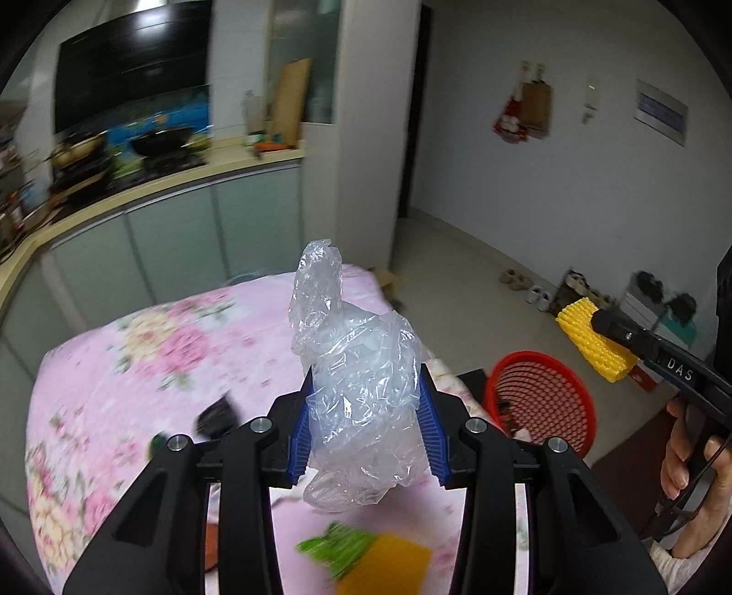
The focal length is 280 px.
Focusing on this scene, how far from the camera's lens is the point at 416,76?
66.16 inches

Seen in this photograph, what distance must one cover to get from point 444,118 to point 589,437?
2.301 metres

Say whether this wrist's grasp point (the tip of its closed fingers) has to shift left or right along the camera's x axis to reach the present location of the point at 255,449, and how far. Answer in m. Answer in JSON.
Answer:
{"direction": "left", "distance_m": 0.029}

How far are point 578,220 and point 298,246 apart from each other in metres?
1.727

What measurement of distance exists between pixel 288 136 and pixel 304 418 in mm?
1207

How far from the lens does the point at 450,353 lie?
1.278 meters

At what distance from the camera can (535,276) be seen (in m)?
1.791

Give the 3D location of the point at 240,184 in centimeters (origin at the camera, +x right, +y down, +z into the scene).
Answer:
(-48.2, -46.5, 95.0)

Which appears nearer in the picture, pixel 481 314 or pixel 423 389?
pixel 423 389

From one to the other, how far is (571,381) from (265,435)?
488 mm

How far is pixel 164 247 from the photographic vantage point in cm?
87.2

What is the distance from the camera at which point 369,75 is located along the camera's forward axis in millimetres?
723

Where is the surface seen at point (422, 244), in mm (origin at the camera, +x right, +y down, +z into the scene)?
(444, -462, 2114)

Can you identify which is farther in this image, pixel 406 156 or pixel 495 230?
pixel 406 156

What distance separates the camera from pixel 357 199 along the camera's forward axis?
1.030m

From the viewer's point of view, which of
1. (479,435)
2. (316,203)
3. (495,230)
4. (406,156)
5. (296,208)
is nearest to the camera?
(479,435)

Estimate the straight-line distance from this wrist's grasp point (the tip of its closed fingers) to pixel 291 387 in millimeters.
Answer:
213

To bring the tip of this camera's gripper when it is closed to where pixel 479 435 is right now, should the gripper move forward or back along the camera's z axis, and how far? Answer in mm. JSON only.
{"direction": "back", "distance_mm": 61}

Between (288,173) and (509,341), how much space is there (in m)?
1.354

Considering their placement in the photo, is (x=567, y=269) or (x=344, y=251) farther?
(x=567, y=269)

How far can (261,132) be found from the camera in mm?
1217

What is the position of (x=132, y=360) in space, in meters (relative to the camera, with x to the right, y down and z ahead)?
(-0.329, 0.080, 0.293)

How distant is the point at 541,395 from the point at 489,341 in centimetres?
98.9

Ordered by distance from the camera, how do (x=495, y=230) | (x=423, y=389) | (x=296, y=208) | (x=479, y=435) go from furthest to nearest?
1. (x=495, y=230)
2. (x=296, y=208)
3. (x=423, y=389)
4. (x=479, y=435)

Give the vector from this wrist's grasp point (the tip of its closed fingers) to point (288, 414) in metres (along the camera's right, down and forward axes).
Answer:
(-0.024, 0.000, -0.049)

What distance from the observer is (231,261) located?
111.6 centimetres

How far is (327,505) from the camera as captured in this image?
13.3 centimetres
